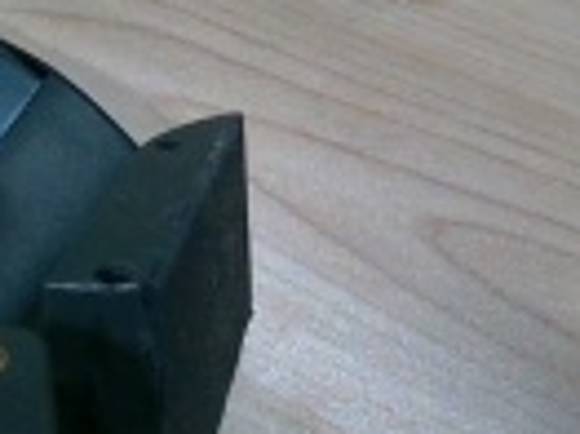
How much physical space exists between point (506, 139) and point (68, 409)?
97 millimetres

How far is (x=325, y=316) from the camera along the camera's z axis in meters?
0.140

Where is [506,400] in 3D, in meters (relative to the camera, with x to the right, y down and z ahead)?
(0.030, 0.025, 0.131)

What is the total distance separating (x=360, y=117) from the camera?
15.4 centimetres

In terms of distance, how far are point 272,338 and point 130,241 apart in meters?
0.068

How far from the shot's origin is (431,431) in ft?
0.428

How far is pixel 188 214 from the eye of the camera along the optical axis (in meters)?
0.078

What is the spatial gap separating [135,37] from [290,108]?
0.102 feet

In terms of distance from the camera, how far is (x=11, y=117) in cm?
14.4

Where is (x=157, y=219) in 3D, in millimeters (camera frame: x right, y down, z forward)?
(-10, 0, 77)

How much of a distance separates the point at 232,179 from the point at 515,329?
60 mm

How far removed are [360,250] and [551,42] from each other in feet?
0.161

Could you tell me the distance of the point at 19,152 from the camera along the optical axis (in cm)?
14.2

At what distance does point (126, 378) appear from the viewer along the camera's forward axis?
6.9 cm

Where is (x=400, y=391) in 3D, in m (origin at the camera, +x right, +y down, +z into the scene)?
(0.015, 0.024, 0.134)

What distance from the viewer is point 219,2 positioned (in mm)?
168

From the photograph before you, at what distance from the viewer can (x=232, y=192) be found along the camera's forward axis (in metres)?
0.092

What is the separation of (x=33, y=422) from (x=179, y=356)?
14 millimetres
